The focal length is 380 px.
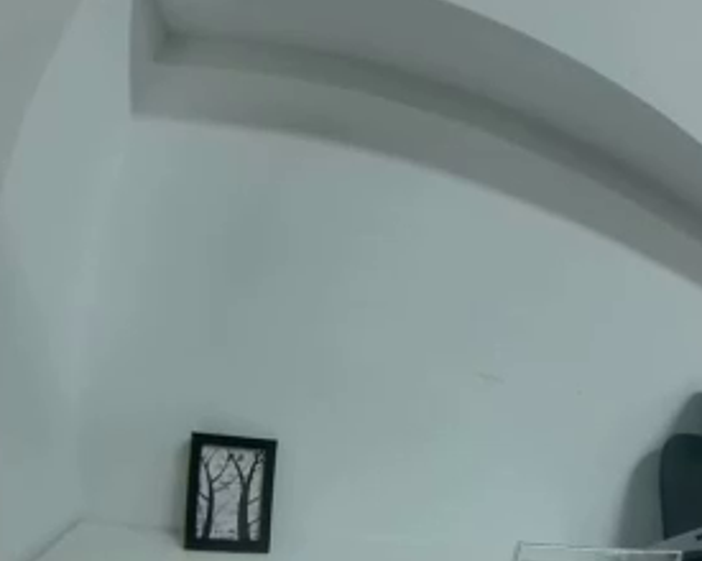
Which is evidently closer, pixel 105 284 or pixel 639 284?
pixel 105 284

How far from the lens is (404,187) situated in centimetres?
57.7

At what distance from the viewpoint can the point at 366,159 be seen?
579 mm

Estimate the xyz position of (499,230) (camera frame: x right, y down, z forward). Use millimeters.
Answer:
(219, -84, 583)

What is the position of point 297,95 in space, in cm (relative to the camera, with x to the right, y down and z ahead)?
(-8.1, -26.8, 58.7)

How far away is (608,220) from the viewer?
0.617 meters

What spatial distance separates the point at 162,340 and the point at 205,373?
0.072 metres

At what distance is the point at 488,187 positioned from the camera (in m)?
0.594

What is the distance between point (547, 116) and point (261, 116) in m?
0.431

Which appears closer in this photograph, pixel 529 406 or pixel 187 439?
pixel 187 439

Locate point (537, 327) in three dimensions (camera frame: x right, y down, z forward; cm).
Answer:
(28.7, 6.1, 56.1)

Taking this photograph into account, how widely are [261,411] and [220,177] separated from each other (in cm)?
31.9

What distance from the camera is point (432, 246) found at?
1.854 ft

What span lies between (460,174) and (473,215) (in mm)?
65

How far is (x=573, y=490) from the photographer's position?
0.512m

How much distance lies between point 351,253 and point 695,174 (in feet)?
2.037

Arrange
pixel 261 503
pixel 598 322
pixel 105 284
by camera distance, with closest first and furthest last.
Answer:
1. pixel 261 503
2. pixel 105 284
3. pixel 598 322

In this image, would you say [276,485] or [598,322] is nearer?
[276,485]

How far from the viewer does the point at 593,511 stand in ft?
1.665

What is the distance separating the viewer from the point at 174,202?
0.540 m

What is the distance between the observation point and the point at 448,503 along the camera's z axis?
19.26 inches

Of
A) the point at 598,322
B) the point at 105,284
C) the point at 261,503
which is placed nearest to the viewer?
the point at 261,503

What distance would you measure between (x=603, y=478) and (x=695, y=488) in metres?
0.189
